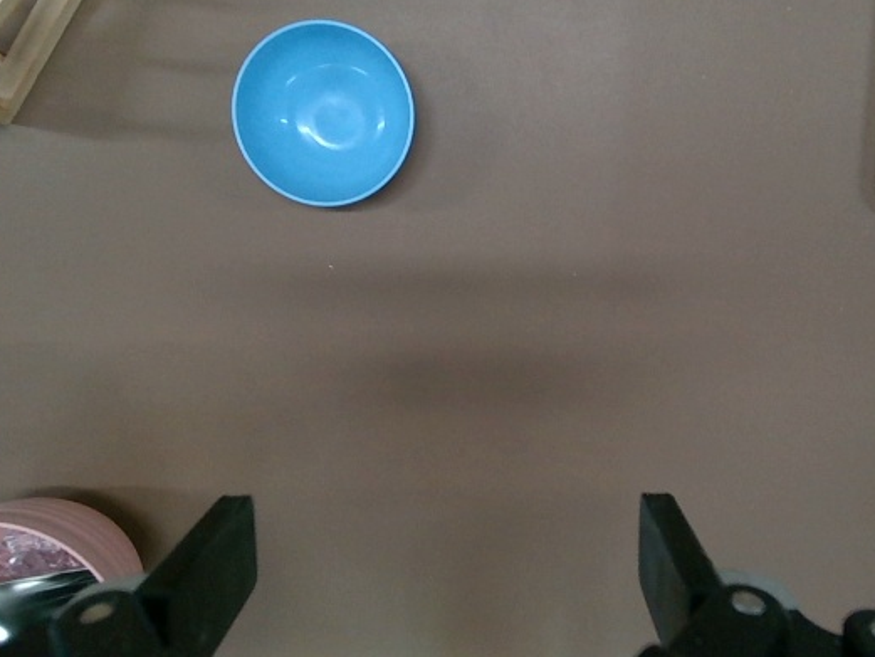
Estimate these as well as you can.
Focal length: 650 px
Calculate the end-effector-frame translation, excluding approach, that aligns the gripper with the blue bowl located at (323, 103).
124 mm to the left; 156 mm up
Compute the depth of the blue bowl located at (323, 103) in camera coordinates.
518 mm
